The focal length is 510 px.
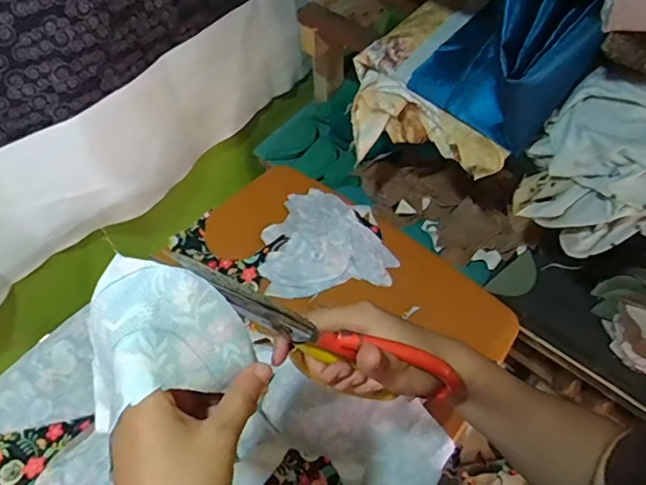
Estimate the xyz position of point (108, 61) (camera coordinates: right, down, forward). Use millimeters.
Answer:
(-291, -247, 712)

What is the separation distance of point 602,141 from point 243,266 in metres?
0.49

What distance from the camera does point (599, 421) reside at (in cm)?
39.0

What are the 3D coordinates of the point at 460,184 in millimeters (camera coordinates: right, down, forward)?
(247, -103, 915)

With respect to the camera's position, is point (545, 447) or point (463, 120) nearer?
point (545, 447)

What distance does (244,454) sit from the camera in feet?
1.90

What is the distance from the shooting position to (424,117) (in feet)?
2.27

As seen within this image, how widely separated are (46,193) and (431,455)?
2.163ft

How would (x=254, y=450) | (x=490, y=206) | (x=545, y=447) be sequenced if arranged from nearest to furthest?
(x=545, y=447) < (x=254, y=450) < (x=490, y=206)

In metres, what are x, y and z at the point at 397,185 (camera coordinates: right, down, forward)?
(0.133, -0.101, 0.914)

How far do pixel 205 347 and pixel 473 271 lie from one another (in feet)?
2.12

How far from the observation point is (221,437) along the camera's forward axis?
0.867 feet

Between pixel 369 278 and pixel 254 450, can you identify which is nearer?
pixel 254 450

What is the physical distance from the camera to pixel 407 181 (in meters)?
0.93

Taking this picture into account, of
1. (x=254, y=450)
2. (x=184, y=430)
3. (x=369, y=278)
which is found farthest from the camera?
(x=369, y=278)

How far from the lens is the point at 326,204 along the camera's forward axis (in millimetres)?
804

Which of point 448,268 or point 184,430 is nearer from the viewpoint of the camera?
point 184,430

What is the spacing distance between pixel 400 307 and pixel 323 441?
0.21 metres

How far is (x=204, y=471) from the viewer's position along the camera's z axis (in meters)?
0.25

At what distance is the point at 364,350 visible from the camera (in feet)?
0.93

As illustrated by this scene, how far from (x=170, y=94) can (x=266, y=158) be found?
232 millimetres

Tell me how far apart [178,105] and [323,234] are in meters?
0.35

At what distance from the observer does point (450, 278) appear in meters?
0.73
